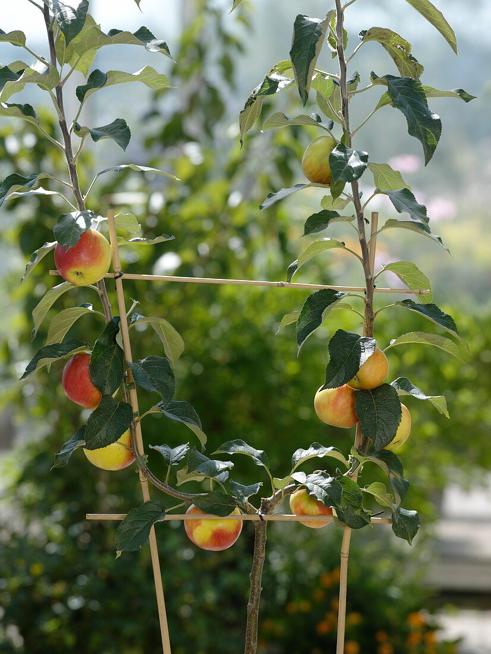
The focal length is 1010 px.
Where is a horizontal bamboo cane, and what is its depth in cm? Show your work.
Location: (254, 283)
Opposite edges: (50, 273), (429, 291)
Span in pixels = √((429 − 50)² + (291 − 273)²) = 379 px
Physical span ≈ 50.5 cm
Depth = focal length × physical span / span in pixels = 1010 × 50.5 / 379 = 134.6 cm
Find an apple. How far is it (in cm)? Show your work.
Location: (213, 531)
Opposite edges: (184, 527), (239, 535)
Span in pixels = √((239 − 184)² + (535 − 527)²) = 56 px
Physical span ≈ 7.3 cm
Depth = focal length × physical span / span in pixels = 1010 × 7.3 / 56 = 131.7 cm
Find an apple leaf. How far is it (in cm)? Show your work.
Location: (307, 50)
Opposite edges: (303, 105), (312, 18)
Span in pixels = √((312 − 303)² + (105 − 18)²) = 87 px
Physical span ≈ 10.1 cm
Depth = focal length × physical span / span in pixels = 1010 × 10.1 / 87 = 117.3 cm
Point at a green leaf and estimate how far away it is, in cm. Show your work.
Location: (121, 78)
Opposite edges: (76, 87), (166, 76)
Span in pixels = √((166 − 76)² + (87 − 76)²) = 91 px
Physical span ≈ 11.8 cm
Depth = focal length × physical span / span in pixels = 1010 × 11.8 / 91 = 131.0 cm
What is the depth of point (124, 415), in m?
1.29
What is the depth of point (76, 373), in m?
1.33
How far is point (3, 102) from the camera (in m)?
1.29
